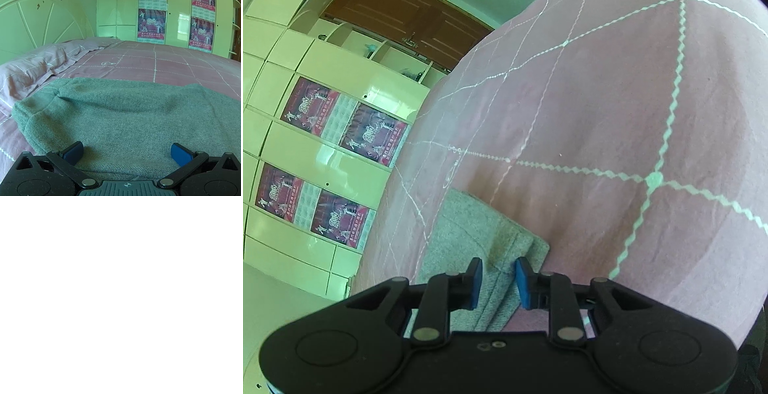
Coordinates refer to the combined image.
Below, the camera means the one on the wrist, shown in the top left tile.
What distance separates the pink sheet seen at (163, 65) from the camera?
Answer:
about 19.4 inches
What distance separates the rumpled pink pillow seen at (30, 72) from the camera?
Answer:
about 13.8 inches
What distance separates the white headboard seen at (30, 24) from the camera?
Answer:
about 24.4 inches
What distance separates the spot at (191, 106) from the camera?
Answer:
about 8.4 inches
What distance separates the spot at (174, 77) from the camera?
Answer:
about 15.3 inches
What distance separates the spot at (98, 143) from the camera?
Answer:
about 5.6 inches
